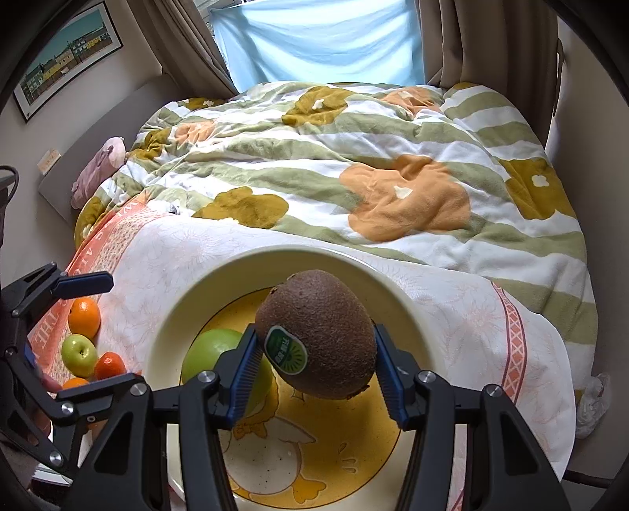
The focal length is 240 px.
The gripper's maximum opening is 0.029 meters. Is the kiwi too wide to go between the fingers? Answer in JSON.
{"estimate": true}
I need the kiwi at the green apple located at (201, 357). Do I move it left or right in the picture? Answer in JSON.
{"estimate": "left"}
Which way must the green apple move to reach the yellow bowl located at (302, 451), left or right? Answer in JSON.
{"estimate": "right"}
